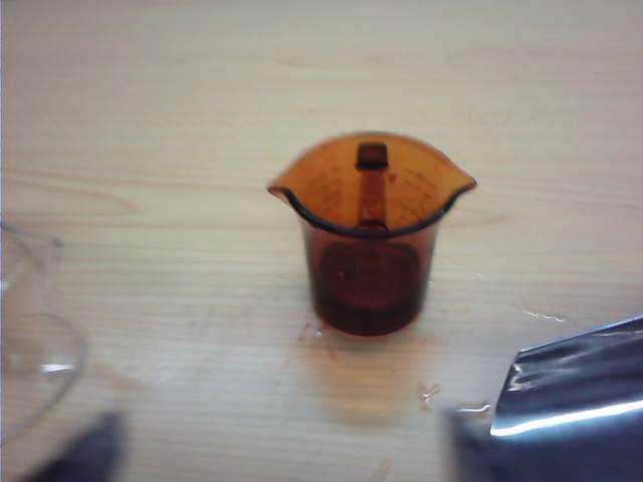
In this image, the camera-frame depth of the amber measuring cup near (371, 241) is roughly 14 cm.
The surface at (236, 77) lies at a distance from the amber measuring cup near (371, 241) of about 27 cm.
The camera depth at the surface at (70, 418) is 16 cm.
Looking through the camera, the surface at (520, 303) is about 19 cm away.
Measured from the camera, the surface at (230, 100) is 33 cm away.
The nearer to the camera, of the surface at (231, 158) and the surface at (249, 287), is the surface at (249, 287).
